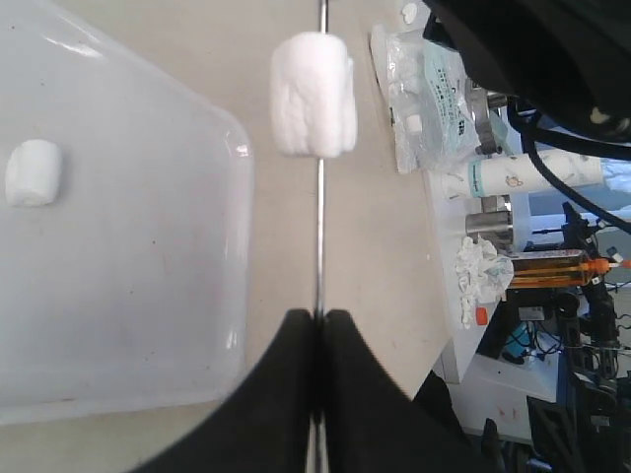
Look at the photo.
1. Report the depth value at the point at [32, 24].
0.242 metres
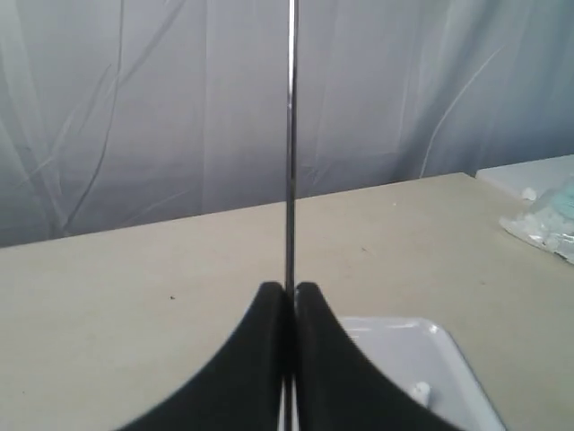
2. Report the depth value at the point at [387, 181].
1.095 metres
